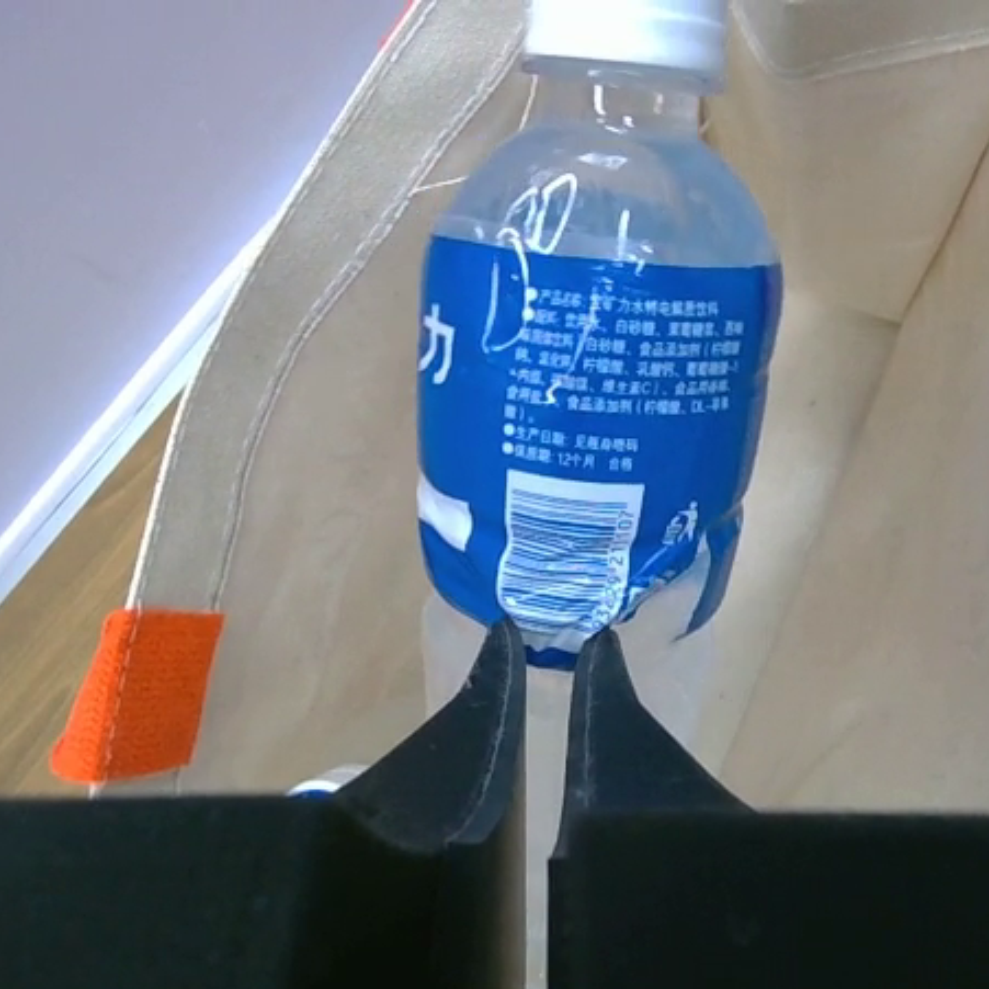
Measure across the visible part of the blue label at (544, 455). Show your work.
Real size ≈ 5.4 cm
Edge pixels: (422, 445), (747, 473)
Apparent size = √((747 − 422)² + (473 − 445)²) = 326 px
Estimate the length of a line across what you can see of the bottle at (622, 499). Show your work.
Real size ≈ 5.3 cm
Edge pixels: (419, 499), (740, 499)
Apparent size = 740 − 419 = 321 px
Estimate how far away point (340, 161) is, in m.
0.193
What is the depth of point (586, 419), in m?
0.126
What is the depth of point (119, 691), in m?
0.187
